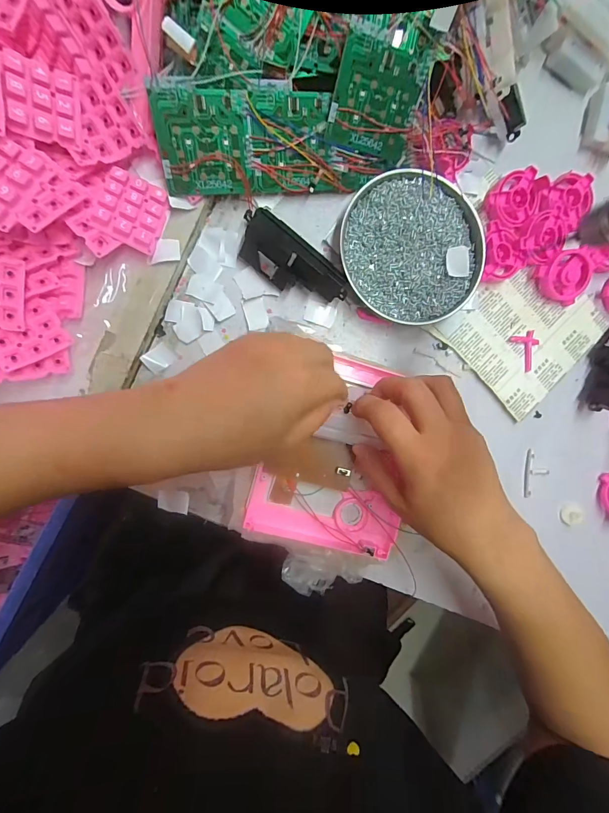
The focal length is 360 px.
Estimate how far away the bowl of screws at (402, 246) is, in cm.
33.8
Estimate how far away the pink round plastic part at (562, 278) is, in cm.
36.2
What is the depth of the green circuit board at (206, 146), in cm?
28.7
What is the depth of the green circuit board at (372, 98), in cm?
29.4
